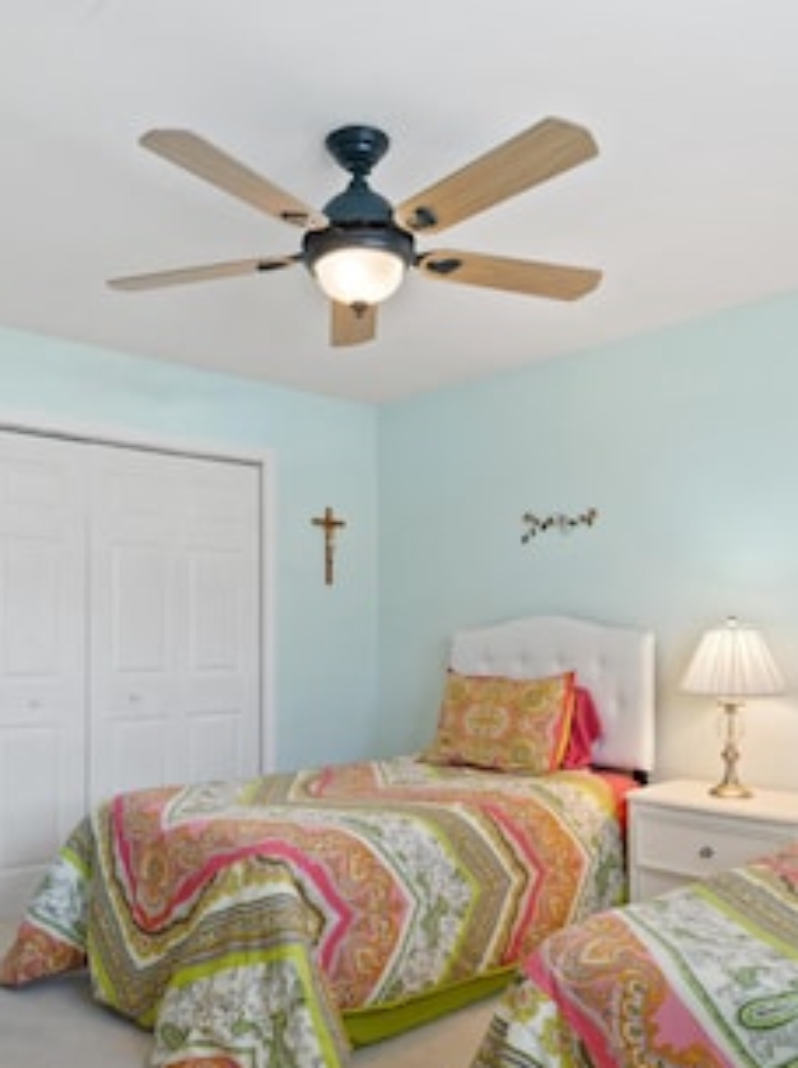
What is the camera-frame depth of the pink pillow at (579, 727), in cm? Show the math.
Edges: (585, 687), (574, 770)
Real size across the view ≈ 33.4 cm
Size in the image = sqrt((585 - 574)^2 + (770 - 687)^2) = 84 px
Focal length ≈ 970 px
Distance from the camera = focal length * real size / size in the image = 970 * 33.4 / 84 = 385.7 cm
